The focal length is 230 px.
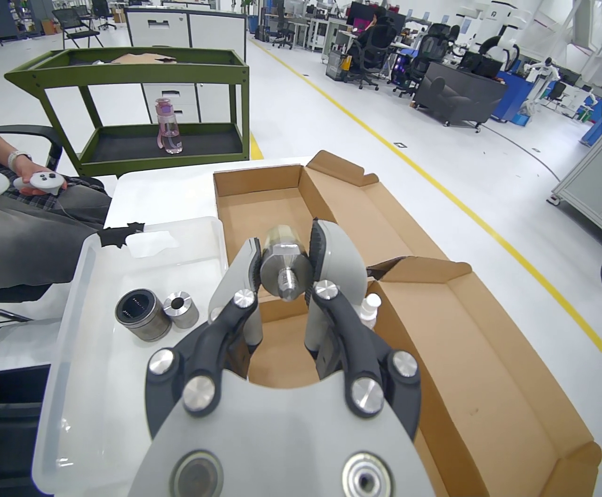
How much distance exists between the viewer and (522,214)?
69.97 inches

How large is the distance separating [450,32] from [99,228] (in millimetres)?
4300

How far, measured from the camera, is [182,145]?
1.06 m

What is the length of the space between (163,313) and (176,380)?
0.996 ft

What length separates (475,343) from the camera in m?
0.35

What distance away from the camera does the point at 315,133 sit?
2249 millimetres

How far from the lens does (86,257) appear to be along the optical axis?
0.996 ft

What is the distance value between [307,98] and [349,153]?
147.0 cm

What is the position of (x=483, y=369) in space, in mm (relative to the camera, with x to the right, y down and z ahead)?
(290, 200, 319)

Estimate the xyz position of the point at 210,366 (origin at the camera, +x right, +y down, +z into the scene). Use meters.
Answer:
(-0.024, 0.037, 0.064)

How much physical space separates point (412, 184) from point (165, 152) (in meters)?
1.75

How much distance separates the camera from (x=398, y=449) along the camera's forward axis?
0.05m

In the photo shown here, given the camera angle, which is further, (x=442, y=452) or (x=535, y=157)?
(x=535, y=157)

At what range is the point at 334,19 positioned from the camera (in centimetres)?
401.5

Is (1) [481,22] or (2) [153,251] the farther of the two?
(1) [481,22]

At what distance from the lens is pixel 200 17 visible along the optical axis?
135.8cm

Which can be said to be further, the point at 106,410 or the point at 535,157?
the point at 535,157
